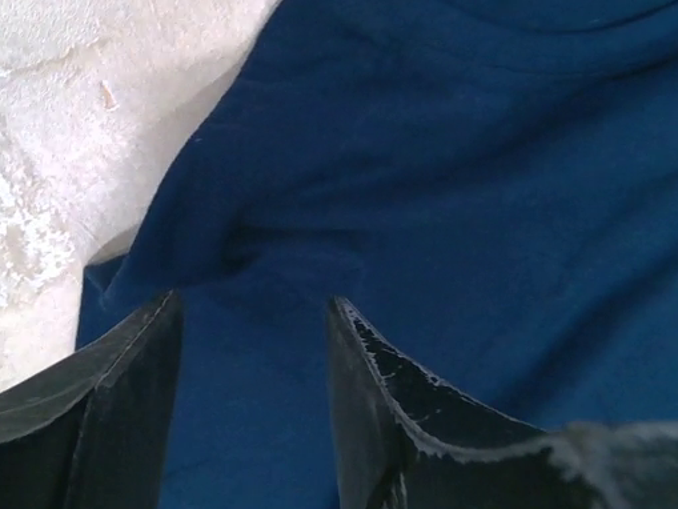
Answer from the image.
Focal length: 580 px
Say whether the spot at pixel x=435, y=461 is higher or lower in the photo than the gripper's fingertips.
lower
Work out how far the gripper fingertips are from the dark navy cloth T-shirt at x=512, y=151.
approx 11.6 centimeters
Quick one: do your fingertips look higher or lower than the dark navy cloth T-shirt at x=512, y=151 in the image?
lower
